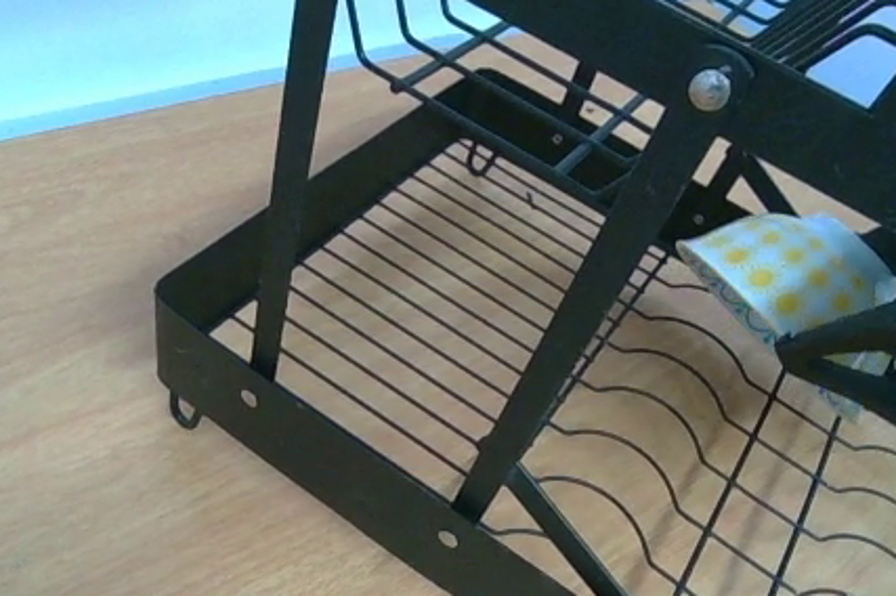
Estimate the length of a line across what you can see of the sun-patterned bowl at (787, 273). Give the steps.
Physical size ≈ 6.7 cm
Opposite edges: (716, 297), (863, 242)
Apparent size = √((863 − 716)² + (297 − 242)²) = 157 px
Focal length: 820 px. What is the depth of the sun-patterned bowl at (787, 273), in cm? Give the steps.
Distance from the camera = focal length × physical size / apparent size = 820 × 6.7 / 157 = 35.0 cm
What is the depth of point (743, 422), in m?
0.455
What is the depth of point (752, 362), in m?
0.486
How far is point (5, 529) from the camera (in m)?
0.330
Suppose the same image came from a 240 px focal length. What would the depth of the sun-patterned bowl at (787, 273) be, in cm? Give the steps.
Distance from the camera = focal length × physical size / apparent size = 240 × 6.7 / 157 = 10.2 cm
